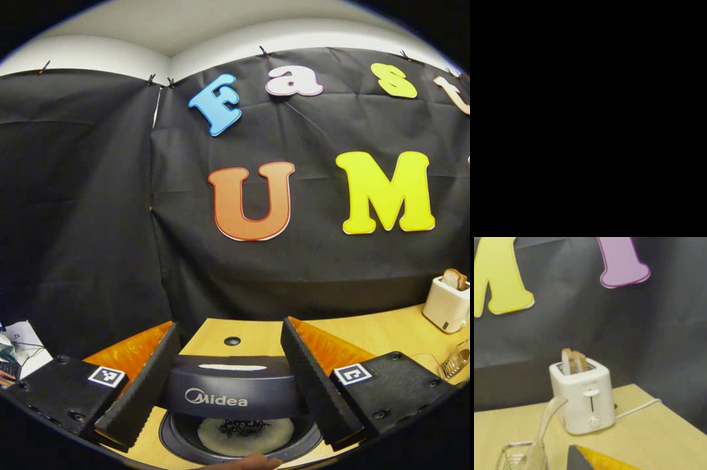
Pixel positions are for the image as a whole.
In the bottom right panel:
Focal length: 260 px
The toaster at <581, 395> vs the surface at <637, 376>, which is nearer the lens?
the toaster at <581, 395>
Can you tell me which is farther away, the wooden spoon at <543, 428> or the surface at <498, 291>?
the surface at <498, 291>
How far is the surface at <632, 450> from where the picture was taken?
50.6 centimetres
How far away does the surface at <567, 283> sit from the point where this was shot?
73.3 centimetres
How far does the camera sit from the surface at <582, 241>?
70.1 centimetres
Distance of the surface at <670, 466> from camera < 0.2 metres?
no
